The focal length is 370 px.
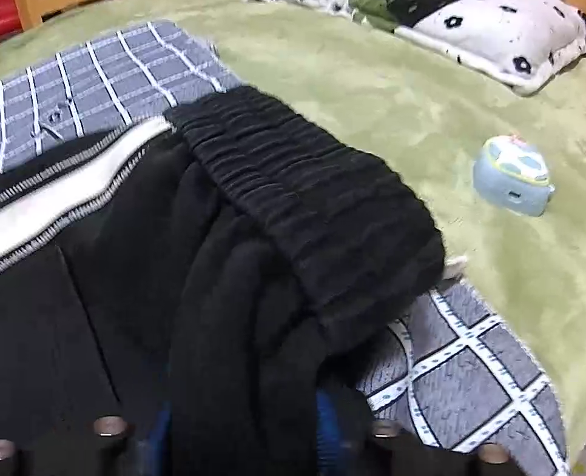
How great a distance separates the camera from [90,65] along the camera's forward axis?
374mm

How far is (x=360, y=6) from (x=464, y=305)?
588 millimetres

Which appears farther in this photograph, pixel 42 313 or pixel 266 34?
pixel 266 34

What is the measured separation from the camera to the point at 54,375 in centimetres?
11.0

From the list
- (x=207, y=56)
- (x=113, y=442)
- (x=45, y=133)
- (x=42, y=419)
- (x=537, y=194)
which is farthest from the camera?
(x=207, y=56)

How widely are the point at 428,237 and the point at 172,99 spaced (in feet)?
0.88

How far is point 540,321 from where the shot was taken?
15.7cm

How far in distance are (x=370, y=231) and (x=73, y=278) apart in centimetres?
12.0

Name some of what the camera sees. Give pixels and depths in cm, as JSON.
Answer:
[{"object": "small pale blue toy", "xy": [513, 176], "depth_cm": 21.2}, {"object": "ribbed elastic waistband", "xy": [313, 194], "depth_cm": 11.9}, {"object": "green bed cover", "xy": [452, 103], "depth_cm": 32.0}]

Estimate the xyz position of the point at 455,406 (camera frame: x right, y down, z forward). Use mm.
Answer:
(64, 62, 123)

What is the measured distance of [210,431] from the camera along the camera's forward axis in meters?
0.09

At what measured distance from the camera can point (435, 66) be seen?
40.3 cm

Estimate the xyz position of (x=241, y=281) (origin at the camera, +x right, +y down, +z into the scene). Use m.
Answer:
(-0.015, 0.012, 0.104)

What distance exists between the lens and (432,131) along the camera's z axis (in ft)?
0.91

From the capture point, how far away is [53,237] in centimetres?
14.9

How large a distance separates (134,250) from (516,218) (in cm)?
21.9

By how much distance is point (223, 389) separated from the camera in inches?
3.73

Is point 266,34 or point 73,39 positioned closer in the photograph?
point 266,34
